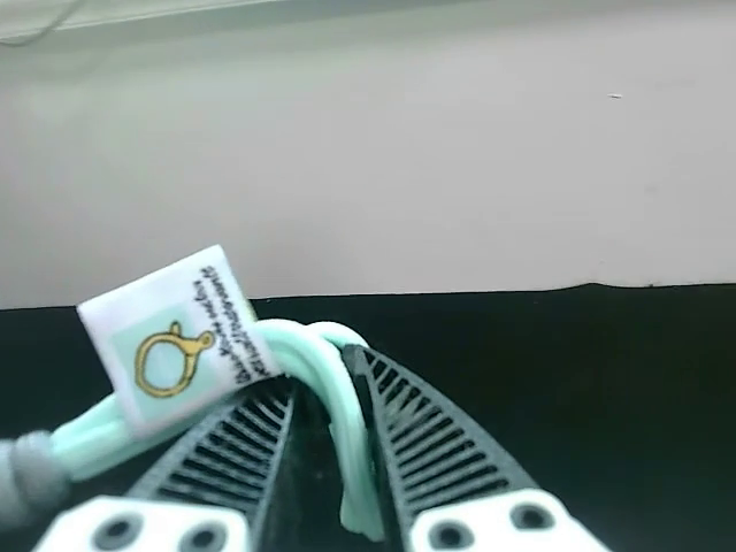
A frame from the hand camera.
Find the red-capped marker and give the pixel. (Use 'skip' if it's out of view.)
skip
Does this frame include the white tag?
yes
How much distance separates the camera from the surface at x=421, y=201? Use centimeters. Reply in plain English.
The surface at x=421, y=201 has a depth from the camera of 42.0 cm.
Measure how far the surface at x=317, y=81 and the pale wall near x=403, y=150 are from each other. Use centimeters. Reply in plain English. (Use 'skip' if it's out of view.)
The 3D distance between the surface at x=317, y=81 and the pale wall near x=403, y=150 comes to 8.0 cm.
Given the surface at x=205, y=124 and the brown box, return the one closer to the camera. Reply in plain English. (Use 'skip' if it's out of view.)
skip
